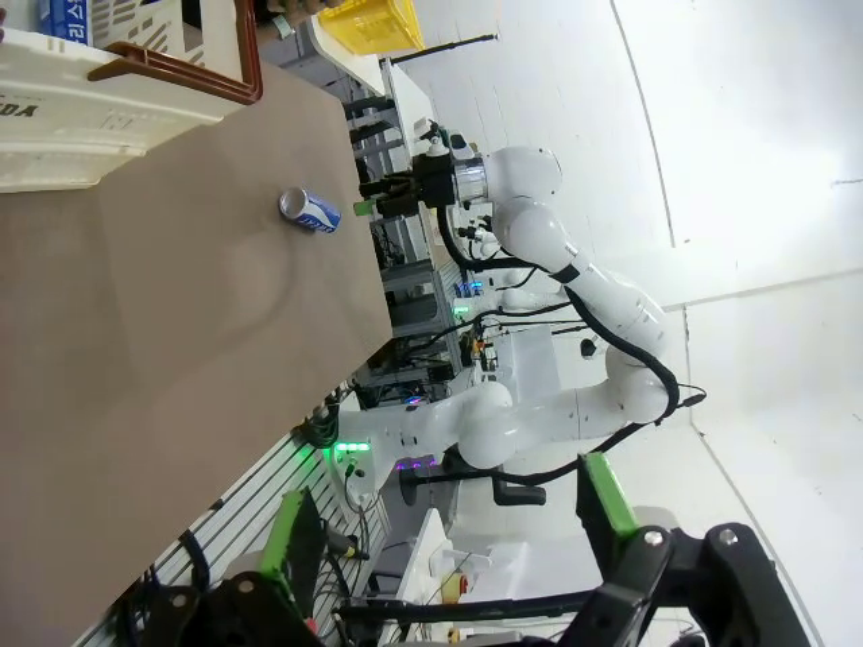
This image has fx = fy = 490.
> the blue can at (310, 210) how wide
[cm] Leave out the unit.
5.6
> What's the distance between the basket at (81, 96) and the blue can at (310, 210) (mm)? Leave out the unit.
552
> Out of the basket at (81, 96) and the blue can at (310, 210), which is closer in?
basket
